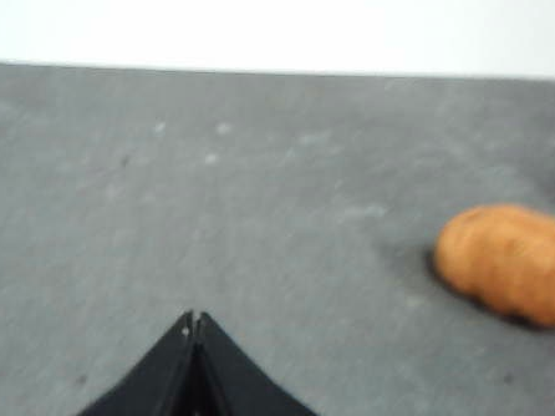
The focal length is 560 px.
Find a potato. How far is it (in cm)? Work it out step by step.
Location: (510, 257)
Edge pixels: (500, 312), (529, 209)
Span in the image = √((529 − 500)² + (312 − 209)²) = 107 px
Actual span ≈ 6.3 cm
Depth = focal length × actual span ÷ span in the image = 560 × 6.3 ÷ 107 = 33.0 cm
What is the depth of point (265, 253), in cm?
37.9
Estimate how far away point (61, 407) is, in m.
0.262
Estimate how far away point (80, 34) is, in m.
0.715
